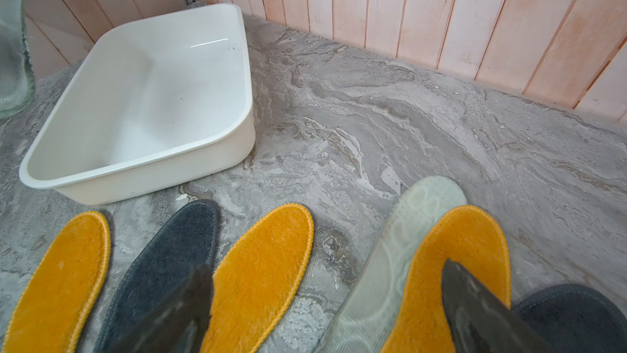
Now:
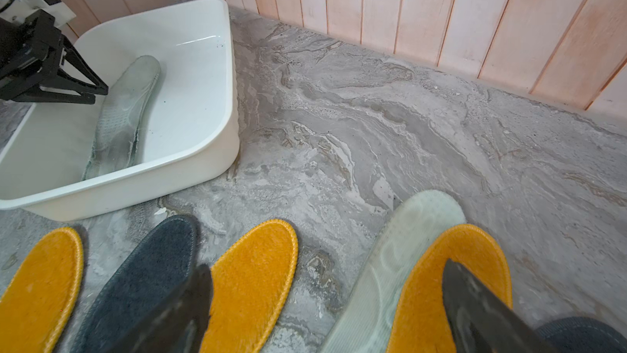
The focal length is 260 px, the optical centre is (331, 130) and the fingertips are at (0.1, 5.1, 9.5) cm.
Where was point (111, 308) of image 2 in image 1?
[141, 282]
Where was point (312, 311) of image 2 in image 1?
[329, 283]
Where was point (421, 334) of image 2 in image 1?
[429, 298]
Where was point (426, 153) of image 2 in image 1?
[429, 145]
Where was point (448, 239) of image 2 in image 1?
[451, 218]
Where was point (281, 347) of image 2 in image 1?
[301, 314]
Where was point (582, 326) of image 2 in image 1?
[572, 291]
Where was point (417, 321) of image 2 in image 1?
[425, 287]
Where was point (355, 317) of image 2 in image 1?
[369, 286]
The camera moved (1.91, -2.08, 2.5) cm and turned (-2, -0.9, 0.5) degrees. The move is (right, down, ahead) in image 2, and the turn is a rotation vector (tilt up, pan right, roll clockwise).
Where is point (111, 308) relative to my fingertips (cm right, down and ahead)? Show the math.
Match in image 1: (141, 282)
Lens distortion: small
Corrected for the turn = (141, 282) rotated by (2, 0.9, -0.5) degrees = (152, 270)
Shift in x = 152 - 111 = 41 px
Pixels from centre = 152 - 331 = -179 px
Depth = (focal length × move right - pixels from centre × move ahead) / shift = (260 × 1.91 - (-179) × 2.5) / 41 = (496.6 - (-447.5)) / 41 = 944.1 / 41 = 23.0 cm
Right of the camera ≈ -19.4 cm
Down from the camera ≈ 14.8 cm
Offset = (right, down, depth) - fingertips = (-19.4, 14.8, 23.0) - (0.1, 5.1, 9.5) = (-19.5, 9.7, 13.5) cm
Between the fingers? no
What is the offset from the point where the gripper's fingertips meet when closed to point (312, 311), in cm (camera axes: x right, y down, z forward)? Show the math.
Match in image 1: (329, 283)
Lens distortion: small
Corrected for the turn = (329, 283) rotated by (2, 0.9, -0.5) degrees = (334, 271)
Shift in y = 271 - 311 = -40 px
Pixels from centre = 271 - 130 = 141 px
Depth = (focal length × move down - pixels from centre × move ahead) / shift = (260 × (-2.08) - 141 × 2.5) / (-40) = (-540.8 - 352.5) / (-40) = -893.3 / (-40) = 22.3 cm
Right of the camera ≈ -1.5 cm
Down from the camera ≈ 14.5 cm
Offset = (right, down, depth) - fingertips = (-1.5, 14.5, 22.3) - (0.1, 5.1, 9.5) = (-1.6, 9.4, 12.8) cm
Between the fingers? no
